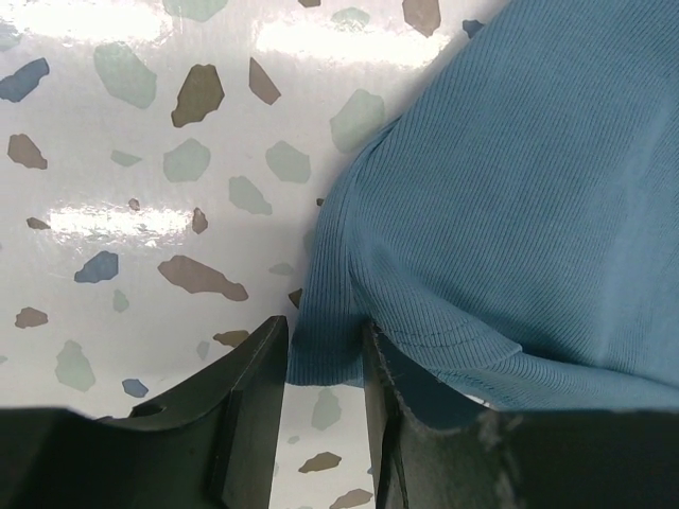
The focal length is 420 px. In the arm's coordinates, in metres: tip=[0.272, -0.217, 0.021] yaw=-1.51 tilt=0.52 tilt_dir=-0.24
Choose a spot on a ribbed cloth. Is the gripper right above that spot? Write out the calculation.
Ribbed cloth: pixel (501, 230)
Where the gripper would land: (323, 326)
Offset right in the picture ≈ 0.064 m
Offset up in the picture ≈ 0.033 m
Picture right, in the arm's axes = (cos(yaw), sin(yaw)) = (cos(-1.51), sin(-1.51)) = (0.061, -0.998)
Picture up, in the arm's axes = (-sin(yaw), cos(yaw)) = (0.998, 0.061)
Move = offset right × picture right + offset up × picture up = 0.064 × (0.061, -0.998) + 0.033 × (0.998, 0.061) = (0.037, -0.062) m
Target = tip + move = (0.272, -0.217) + (0.037, -0.062) = (0.309, -0.279) m
Distance to move = √(0.037² + (-0.062)²) = 0.072 m
Lined up (within 0.02 m)? 0.072 ≥ 0.02, so no
